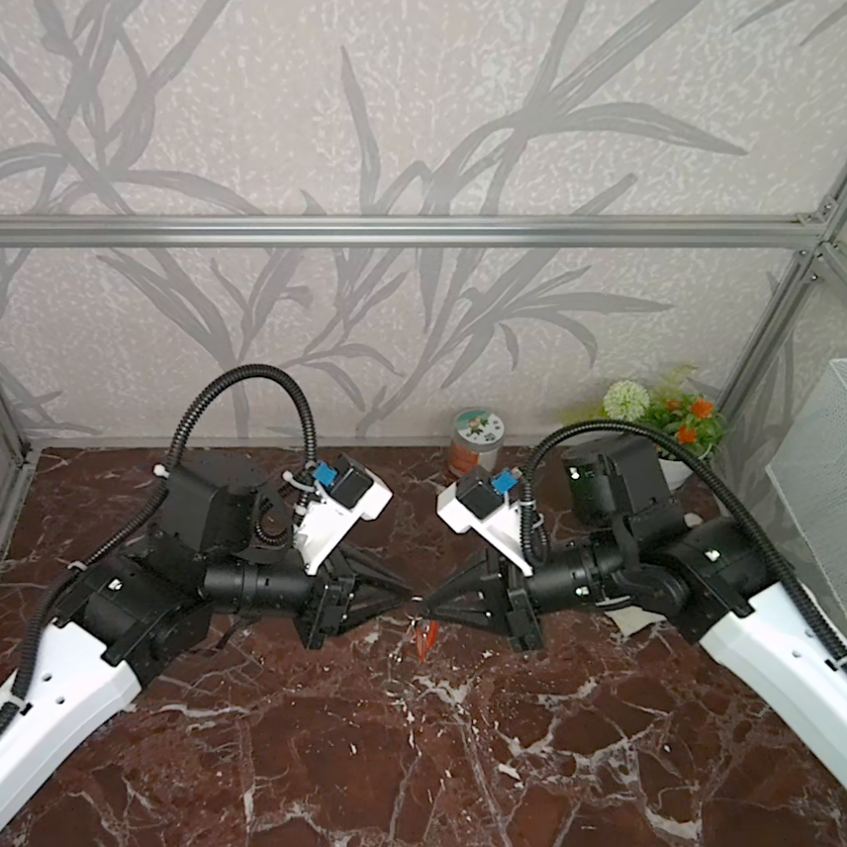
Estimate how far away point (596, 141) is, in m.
0.91
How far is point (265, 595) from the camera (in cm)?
56.7
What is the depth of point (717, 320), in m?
1.11
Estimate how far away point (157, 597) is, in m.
0.49
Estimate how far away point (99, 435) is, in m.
1.28
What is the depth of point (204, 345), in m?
1.14
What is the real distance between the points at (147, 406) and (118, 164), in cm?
40.6
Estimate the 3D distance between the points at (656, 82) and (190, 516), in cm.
78.2
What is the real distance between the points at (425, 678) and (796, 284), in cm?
75.5
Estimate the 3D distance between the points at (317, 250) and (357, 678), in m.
0.59
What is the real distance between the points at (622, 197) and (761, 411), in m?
0.44
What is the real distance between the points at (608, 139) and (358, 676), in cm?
75.1
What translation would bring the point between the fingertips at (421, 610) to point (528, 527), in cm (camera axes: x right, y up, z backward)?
7.6, 7.5, 7.4
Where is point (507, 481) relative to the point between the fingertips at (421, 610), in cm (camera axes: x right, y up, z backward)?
5.9, 11.2, 7.6
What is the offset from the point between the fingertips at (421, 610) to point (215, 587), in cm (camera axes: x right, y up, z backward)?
-16.8, 3.1, 9.7
